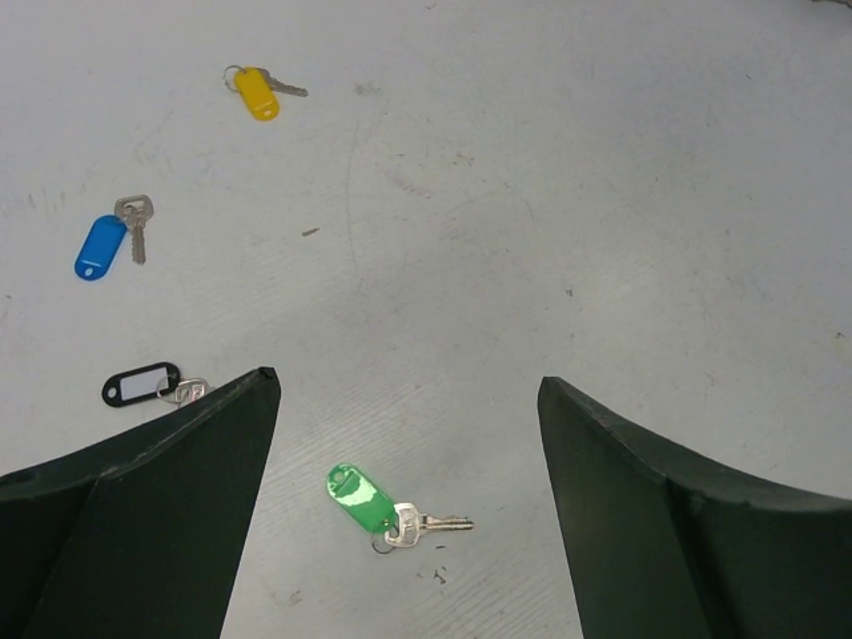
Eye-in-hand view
### Making a two-panel strip of the tiny silver key at (135, 212) and the small silver key at (413, 525) arranged as they are in the photo, which panel goes on the right, the small silver key at (413, 525) or the tiny silver key at (135, 212)?
the small silver key

### With columns numbered from the left edge, is the column shift that would bring the tiny silver key at (135, 212) to the centre negative or positive?
positive

